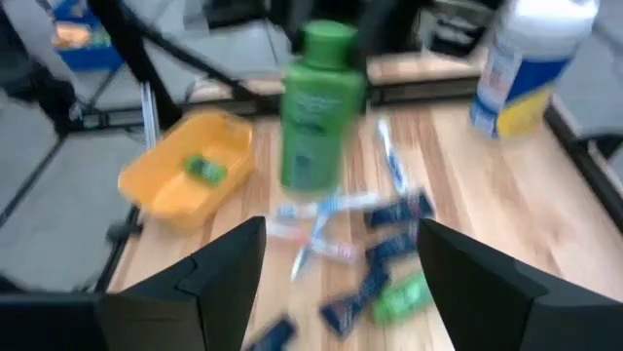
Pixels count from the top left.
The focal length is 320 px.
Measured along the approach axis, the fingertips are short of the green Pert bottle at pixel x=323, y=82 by 7 centimeters.
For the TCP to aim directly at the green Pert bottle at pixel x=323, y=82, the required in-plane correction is 0 centimeters left and 4 centimeters up.
